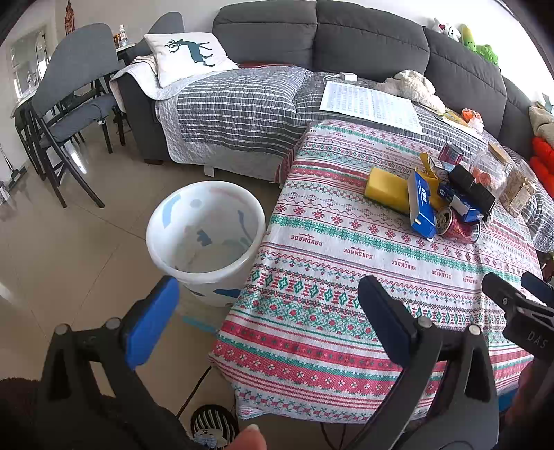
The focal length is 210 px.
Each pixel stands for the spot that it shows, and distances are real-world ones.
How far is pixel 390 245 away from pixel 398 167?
21.8 centimetres

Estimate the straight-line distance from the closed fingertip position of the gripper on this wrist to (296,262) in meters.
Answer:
0.126

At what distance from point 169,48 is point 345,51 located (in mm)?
760

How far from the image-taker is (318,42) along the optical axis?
2.410ft

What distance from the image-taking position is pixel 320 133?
45.8cm

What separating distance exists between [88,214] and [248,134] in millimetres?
834

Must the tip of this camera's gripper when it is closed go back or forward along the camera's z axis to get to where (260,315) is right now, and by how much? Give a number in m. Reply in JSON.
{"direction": "forward", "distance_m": 0.079}

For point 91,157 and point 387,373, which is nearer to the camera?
point 387,373

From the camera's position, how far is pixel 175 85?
0.629 meters

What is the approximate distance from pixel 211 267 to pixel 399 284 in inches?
14.84

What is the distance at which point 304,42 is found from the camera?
2.441ft

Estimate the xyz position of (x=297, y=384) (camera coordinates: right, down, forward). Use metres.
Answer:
(0.028, 0.158, 0.155)

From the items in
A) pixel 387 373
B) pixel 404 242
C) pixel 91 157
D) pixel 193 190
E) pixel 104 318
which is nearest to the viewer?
pixel 387 373

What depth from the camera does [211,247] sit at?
482 millimetres

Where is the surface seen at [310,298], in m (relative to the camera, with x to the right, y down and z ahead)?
(0.046, 0.088, 0.219)

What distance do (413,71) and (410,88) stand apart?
25.0cm

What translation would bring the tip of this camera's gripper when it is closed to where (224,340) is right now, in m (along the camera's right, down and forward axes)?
(-0.046, 0.094, 0.064)

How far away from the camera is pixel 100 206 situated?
76.2 centimetres

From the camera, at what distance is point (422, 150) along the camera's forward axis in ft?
1.389

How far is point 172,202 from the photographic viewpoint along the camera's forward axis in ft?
1.135

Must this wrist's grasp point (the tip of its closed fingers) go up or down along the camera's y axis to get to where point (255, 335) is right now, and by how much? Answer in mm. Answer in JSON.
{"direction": "down", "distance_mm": 85}

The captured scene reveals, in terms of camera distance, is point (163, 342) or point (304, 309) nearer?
point (304, 309)

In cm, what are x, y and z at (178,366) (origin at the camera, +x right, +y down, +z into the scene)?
(-22.8, 37.7, 40.8)

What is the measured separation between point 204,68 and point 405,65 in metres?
0.894

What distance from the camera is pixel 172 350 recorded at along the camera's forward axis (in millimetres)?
434

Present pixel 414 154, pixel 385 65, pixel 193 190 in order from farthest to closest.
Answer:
pixel 385 65, pixel 414 154, pixel 193 190

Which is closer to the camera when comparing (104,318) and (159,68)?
(104,318)
